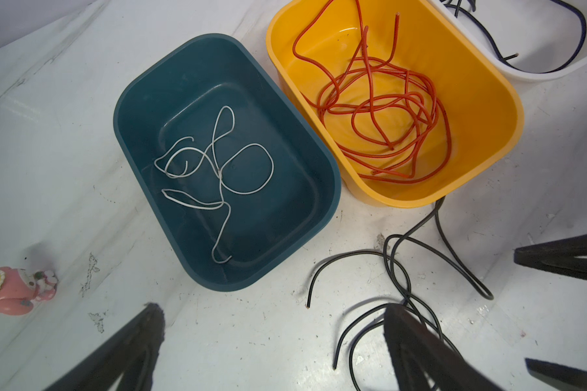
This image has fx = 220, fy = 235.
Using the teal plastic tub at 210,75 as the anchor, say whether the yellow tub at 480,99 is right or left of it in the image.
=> right
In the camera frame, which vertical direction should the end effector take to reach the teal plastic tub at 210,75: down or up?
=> up
